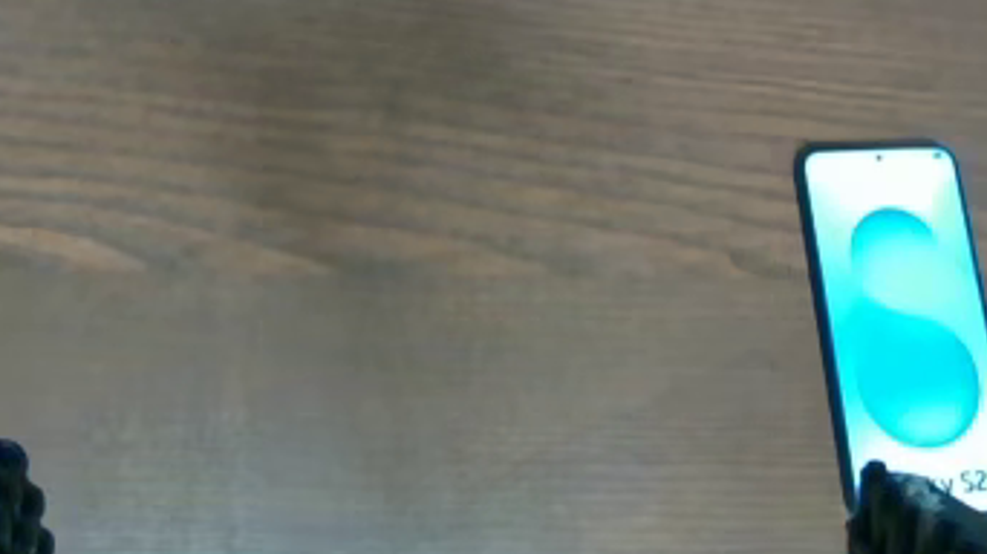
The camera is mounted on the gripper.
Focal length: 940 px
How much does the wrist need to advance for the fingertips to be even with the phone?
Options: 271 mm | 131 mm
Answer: 271 mm
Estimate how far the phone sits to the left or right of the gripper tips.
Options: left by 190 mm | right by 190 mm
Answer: right by 190 mm
